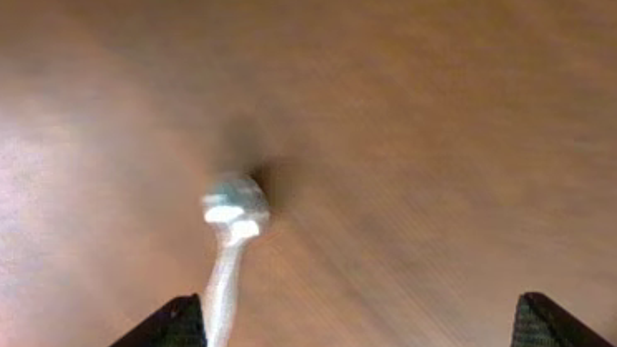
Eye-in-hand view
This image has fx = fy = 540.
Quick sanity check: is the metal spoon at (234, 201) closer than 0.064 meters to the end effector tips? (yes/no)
no
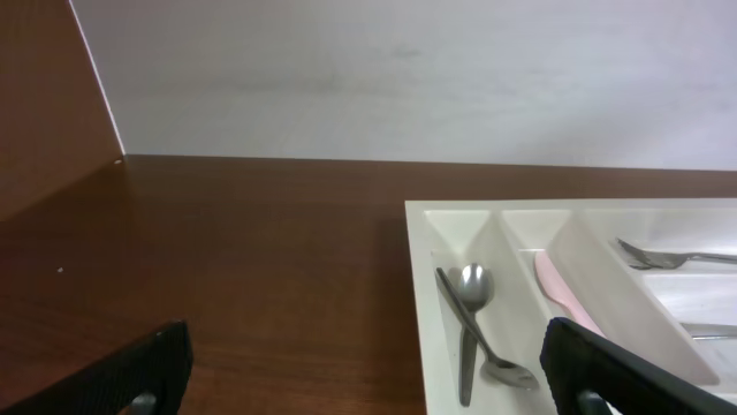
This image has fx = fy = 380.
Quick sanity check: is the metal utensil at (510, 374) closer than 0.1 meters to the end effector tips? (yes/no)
no
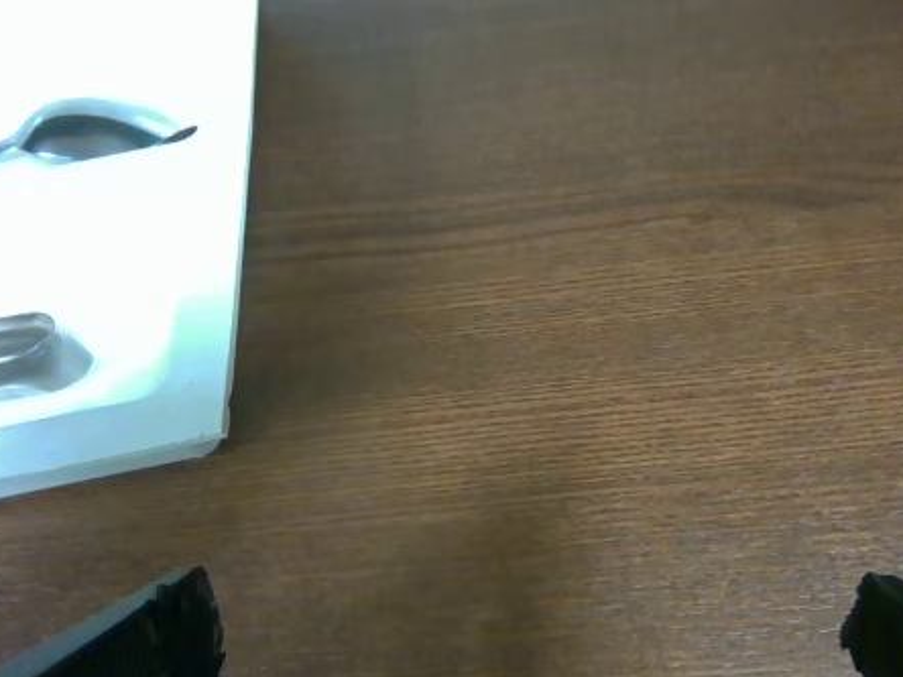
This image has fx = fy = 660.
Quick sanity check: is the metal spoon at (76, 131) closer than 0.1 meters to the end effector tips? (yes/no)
no
